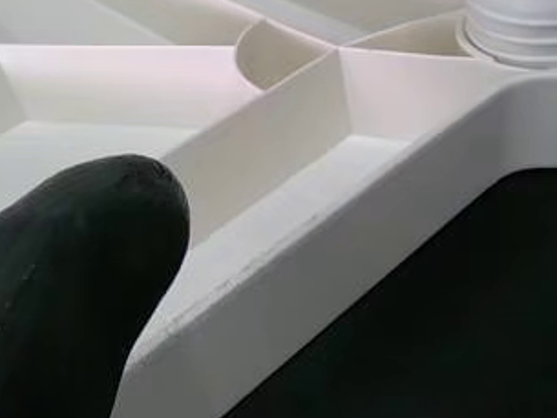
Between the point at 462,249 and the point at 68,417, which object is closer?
the point at 68,417

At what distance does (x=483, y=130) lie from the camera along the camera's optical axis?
0.195 m

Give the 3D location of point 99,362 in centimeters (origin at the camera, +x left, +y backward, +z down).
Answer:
(1.8, -7.9, 1.5)

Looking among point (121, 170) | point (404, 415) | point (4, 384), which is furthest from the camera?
point (404, 415)

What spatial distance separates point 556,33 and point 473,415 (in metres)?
0.097

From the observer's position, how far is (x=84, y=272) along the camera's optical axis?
0.075 metres

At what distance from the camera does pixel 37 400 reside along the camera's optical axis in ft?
0.217

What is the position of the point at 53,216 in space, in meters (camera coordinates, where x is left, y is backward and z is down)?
(0.022, -0.077, 0.001)

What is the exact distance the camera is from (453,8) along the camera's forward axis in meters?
0.226

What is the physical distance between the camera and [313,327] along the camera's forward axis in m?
0.185

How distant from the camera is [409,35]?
0.217 metres

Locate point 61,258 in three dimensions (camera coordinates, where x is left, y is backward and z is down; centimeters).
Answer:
(2.0, -7.2, 0.4)

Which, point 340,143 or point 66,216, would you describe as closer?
point 66,216

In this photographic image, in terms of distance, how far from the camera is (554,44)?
0.185 m

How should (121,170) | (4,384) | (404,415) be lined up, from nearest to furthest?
(4,384) < (121,170) < (404,415)

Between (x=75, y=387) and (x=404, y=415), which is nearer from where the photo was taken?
(x=75, y=387)

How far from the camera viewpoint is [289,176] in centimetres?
21.7

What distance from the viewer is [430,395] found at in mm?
184

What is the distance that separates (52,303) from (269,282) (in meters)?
0.095

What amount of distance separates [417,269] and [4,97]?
0.525 feet

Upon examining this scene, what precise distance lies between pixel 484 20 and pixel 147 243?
133 mm

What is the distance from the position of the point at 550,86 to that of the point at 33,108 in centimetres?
17.9

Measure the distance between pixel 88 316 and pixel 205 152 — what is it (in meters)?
0.119
